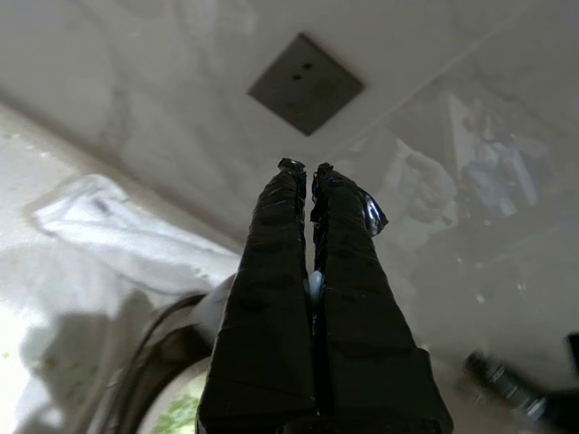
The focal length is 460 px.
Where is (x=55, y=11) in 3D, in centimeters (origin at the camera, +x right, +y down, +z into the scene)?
(-22.8, -20.1, 43.5)

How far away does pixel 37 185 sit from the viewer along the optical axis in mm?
559

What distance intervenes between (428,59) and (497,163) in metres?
0.161

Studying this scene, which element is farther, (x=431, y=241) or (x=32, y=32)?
(x=431, y=241)

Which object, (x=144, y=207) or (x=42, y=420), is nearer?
(x=42, y=420)

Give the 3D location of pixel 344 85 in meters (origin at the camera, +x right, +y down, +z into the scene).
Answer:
(0.056, -0.132, 0.469)

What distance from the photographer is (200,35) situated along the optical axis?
44.4 centimetres

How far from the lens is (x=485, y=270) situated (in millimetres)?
688

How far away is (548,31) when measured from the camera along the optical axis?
1.348ft

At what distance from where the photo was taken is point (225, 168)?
577mm

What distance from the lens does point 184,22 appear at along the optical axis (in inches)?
17.12

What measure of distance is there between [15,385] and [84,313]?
0.343ft

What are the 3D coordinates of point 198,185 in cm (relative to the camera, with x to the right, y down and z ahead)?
(-12.0, -4.2, 60.5)

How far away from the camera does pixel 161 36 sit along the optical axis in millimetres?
448

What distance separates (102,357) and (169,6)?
0.385 metres

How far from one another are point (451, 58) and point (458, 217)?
0.757ft

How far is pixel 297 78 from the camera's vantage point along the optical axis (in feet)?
1.541

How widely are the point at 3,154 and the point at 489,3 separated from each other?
1.820 feet

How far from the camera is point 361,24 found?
1.405 feet

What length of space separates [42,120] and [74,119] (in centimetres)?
4.4
